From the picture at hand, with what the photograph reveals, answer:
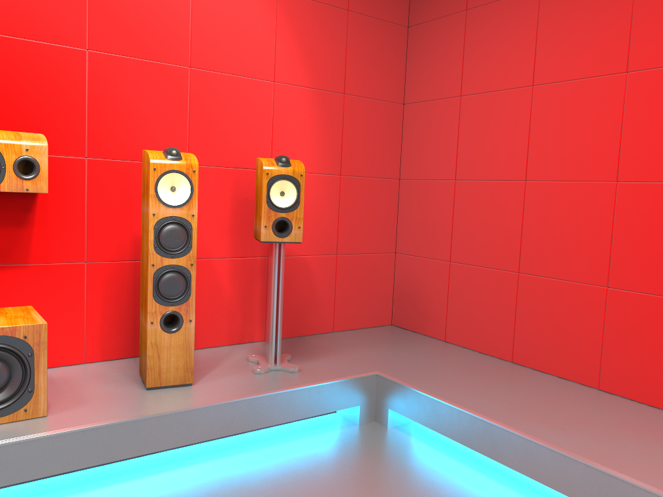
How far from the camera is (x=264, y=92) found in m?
3.26

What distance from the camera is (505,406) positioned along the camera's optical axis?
2.51 m

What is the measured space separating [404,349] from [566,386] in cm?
91

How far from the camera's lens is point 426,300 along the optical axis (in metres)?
3.73

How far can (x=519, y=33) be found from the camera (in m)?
3.12

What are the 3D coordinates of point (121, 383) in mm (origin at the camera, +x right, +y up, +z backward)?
(-937, -601, -2589)

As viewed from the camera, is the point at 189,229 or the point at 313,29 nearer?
the point at 189,229

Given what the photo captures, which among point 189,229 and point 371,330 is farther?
point 371,330

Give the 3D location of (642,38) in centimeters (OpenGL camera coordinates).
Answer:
(140, 94, -260)

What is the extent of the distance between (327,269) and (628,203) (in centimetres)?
173

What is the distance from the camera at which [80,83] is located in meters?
2.69

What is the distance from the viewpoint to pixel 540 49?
119 inches

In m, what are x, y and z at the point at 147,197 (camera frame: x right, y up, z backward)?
(-0.78, 0.22, -2.47)

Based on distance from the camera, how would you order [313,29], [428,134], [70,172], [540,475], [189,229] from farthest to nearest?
[428,134] > [313,29] > [70,172] > [189,229] > [540,475]

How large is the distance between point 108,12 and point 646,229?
8.80 feet

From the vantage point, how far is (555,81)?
295 centimetres

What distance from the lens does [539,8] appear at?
3.02 m

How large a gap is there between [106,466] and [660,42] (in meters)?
2.96

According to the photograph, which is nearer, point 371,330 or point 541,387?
point 541,387

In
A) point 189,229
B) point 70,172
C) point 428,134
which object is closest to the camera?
point 189,229

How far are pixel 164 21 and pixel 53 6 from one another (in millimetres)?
507

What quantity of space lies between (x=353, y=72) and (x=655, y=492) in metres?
2.72

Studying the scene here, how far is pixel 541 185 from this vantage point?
3.03m
